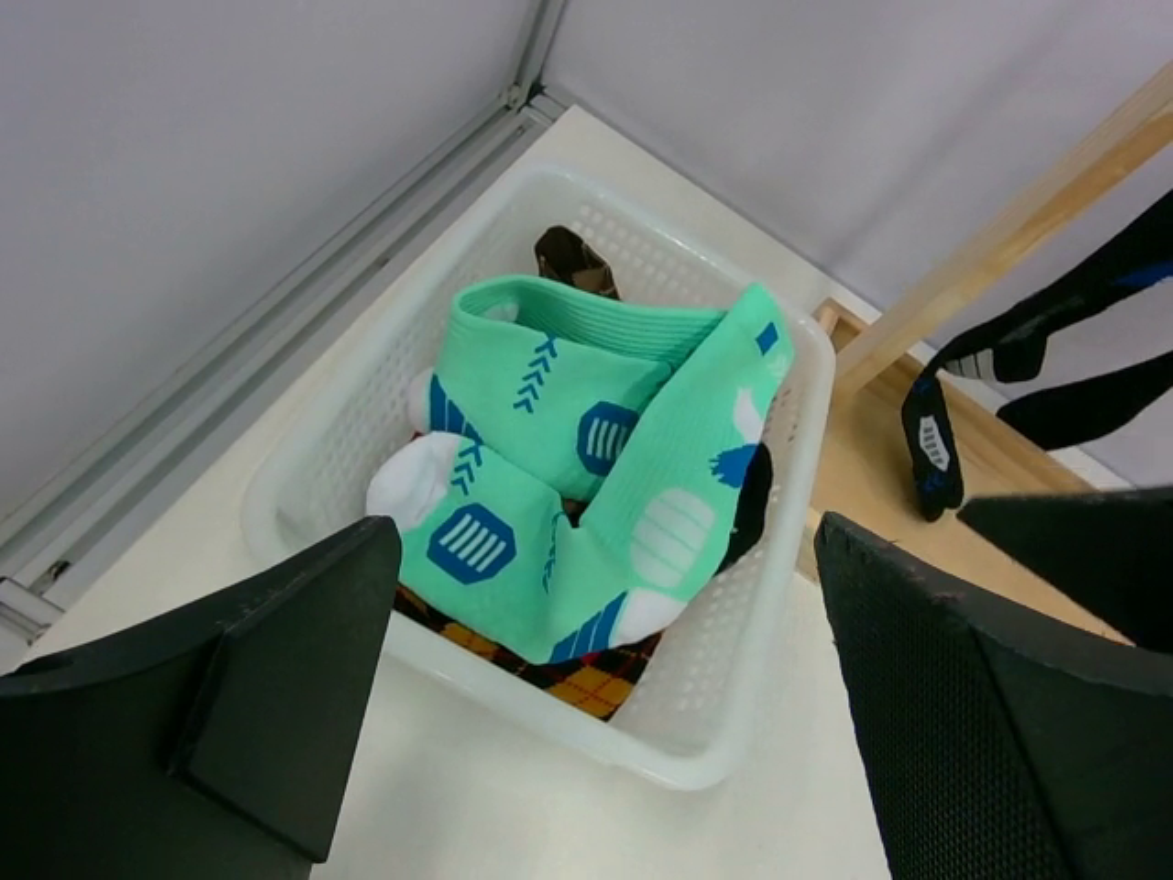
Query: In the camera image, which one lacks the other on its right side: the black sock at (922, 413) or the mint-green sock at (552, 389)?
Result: the black sock
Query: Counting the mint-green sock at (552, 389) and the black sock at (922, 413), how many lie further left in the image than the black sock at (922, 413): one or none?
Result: one
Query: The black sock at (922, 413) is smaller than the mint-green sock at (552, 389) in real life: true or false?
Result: true
